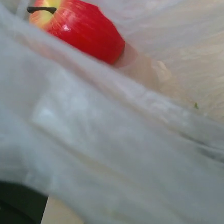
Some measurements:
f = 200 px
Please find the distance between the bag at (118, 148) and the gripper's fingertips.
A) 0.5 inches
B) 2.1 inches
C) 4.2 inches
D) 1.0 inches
D
